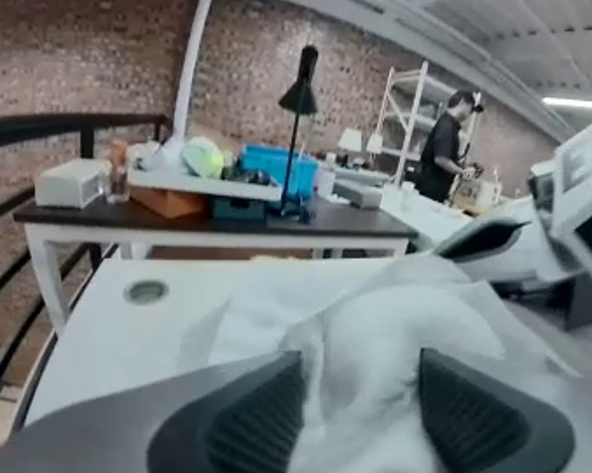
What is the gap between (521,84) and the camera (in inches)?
99.99

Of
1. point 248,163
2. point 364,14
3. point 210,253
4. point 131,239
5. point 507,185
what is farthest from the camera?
point 507,185

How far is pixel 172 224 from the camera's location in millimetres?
655

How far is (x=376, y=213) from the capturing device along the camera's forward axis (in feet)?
3.268

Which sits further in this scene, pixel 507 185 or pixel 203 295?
pixel 507 185

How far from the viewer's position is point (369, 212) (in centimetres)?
100.8

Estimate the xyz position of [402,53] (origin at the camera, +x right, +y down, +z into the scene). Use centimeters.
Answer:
(120.1, -224.5, 260.8)

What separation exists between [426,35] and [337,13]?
3.959 ft

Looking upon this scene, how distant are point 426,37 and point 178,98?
9.761ft

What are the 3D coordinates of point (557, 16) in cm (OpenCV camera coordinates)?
(254.8, -231.3, 133.5)

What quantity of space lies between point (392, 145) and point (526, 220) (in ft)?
10.621

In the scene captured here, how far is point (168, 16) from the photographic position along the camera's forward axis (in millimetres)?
2021

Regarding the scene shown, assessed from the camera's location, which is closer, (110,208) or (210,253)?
(110,208)

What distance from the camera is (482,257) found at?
0.157m

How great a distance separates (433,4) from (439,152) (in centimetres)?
221.6

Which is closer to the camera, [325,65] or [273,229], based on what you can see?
[273,229]

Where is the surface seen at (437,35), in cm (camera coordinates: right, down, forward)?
(157.4, -242.4, 235.3)

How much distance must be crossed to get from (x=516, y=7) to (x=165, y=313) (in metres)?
3.666

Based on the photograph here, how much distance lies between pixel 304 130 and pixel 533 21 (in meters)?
2.950

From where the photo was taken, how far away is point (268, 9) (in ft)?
7.181

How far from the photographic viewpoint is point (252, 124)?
8.575 feet

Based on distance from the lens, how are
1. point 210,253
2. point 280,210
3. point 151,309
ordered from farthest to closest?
1. point 210,253
2. point 280,210
3. point 151,309

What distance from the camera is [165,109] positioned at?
2.367 metres
